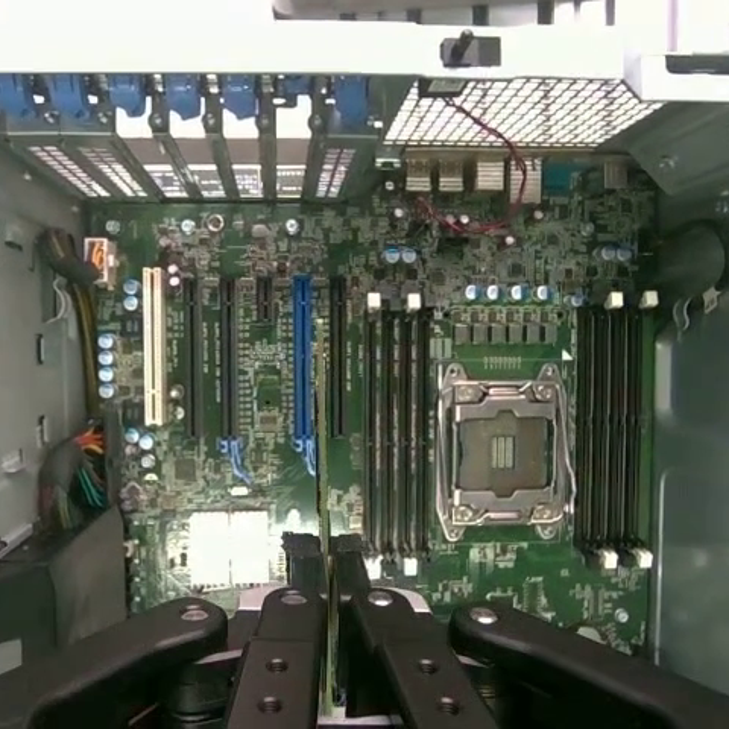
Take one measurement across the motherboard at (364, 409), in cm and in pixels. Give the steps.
Physical span ≈ 31.3 cm
Endpoints: (106, 407), (647, 413)
Span in pixels = √((647 - 106)² + (413 - 407)²) = 541 px
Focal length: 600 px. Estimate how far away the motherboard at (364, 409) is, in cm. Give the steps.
Distance = focal length · physical span / span in pixels = 600 · 31.3 / 541 = 34.7 cm
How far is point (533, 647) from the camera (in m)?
0.090
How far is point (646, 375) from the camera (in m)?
0.349
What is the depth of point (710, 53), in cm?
20.8
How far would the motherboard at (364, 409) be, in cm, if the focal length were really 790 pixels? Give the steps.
Distance = focal length · physical span / span in pixels = 790 · 31.3 / 541 = 45.7 cm
